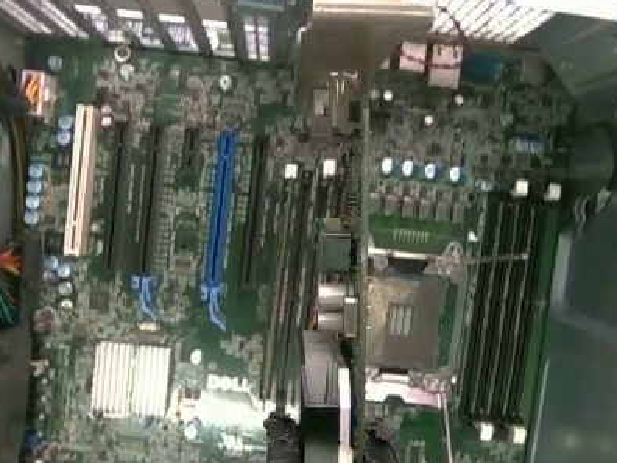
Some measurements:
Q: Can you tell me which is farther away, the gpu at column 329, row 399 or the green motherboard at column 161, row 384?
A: the green motherboard
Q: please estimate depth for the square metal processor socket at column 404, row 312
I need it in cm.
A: 37.4 cm
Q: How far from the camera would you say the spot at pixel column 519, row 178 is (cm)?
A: 37.2 cm
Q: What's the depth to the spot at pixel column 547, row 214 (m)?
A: 0.373 m
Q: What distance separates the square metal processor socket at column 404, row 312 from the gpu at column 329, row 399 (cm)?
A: 24.9 cm
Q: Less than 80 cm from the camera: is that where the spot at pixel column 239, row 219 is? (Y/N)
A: Y
